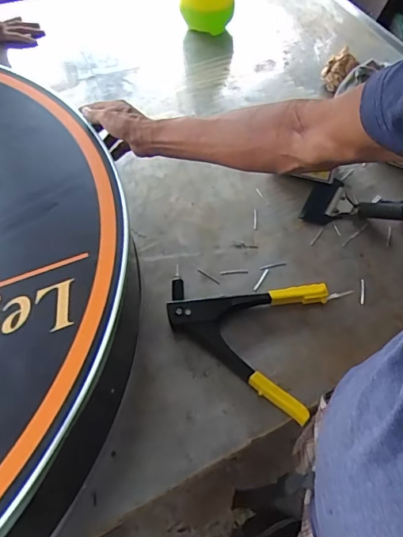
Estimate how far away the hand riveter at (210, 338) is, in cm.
64.2
